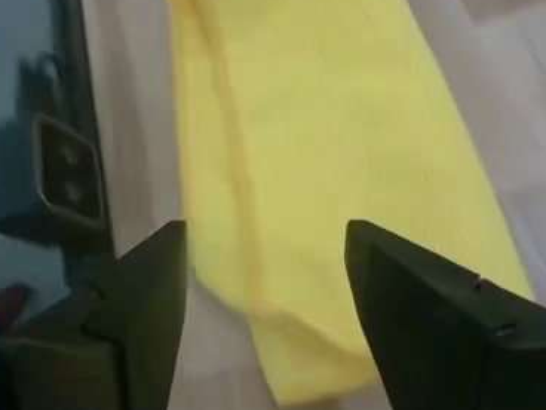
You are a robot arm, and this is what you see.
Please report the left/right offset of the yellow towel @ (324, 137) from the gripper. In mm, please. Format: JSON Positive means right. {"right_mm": 32}
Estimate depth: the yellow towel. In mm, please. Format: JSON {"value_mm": 197}
